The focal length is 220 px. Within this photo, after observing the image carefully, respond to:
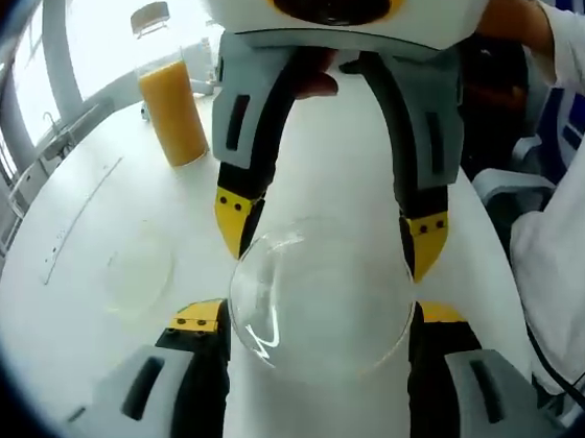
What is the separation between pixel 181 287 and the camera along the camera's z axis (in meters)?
0.156

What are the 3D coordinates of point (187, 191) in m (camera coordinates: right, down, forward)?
(-0.121, -0.030, 0.231)

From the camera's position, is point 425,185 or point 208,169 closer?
point 425,185

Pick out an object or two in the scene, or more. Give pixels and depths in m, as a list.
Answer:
- flat dish [137,270]: 0.168 m
- bottle [171,108]: 0.212 m

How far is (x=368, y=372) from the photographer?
0.340 feet

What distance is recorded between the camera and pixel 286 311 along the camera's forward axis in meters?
0.126

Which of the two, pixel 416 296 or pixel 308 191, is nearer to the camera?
pixel 416 296

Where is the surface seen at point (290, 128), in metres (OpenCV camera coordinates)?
(-0.004, -0.128, 0.295)

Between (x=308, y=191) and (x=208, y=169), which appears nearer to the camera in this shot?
(x=308, y=191)

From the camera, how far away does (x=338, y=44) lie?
0.188ft

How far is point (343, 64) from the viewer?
0.499m

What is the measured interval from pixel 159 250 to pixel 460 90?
24.4 cm

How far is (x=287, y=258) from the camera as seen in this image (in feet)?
0.500

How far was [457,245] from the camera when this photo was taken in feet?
0.487

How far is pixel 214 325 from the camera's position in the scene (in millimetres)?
81

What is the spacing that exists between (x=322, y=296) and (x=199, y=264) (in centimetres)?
10.3

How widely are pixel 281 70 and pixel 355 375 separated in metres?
0.162

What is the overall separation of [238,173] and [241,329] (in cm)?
9.0
